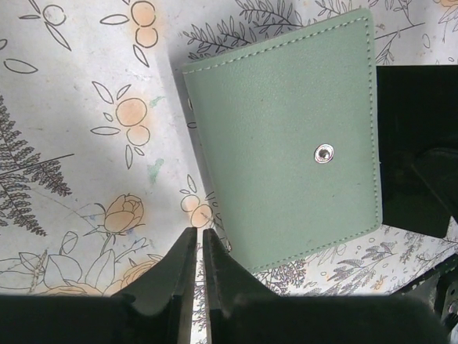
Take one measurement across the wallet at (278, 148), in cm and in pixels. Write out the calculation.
True span ≈ 7.6 cm
Edge pixels: (208, 168), (376, 121)
Apparent span = √((376 - 208)² + (168 - 121)²) = 174 px
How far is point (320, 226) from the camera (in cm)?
16.2
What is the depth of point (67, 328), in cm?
3.2
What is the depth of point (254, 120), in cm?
13.4
